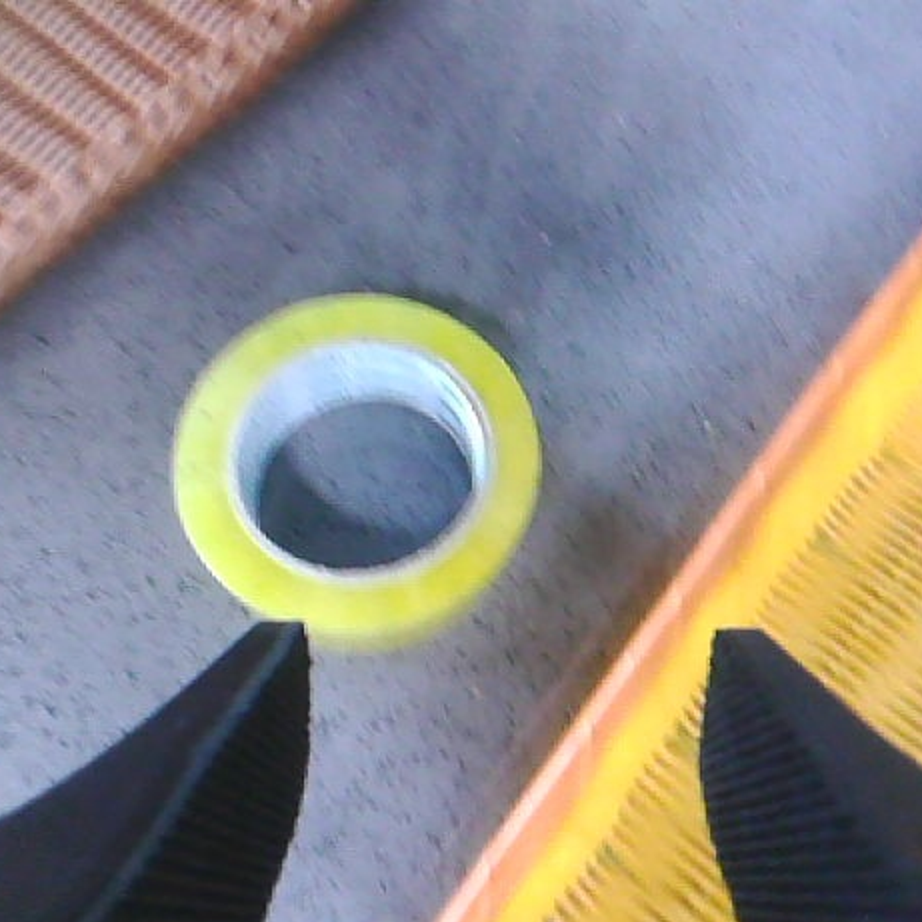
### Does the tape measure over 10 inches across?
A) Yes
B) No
B) No

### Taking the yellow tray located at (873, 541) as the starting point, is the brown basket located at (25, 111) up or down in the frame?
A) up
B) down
A) up

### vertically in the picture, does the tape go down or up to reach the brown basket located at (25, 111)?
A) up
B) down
A) up

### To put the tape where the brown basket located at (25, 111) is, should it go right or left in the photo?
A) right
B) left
B) left

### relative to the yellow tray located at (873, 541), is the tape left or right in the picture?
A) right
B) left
B) left

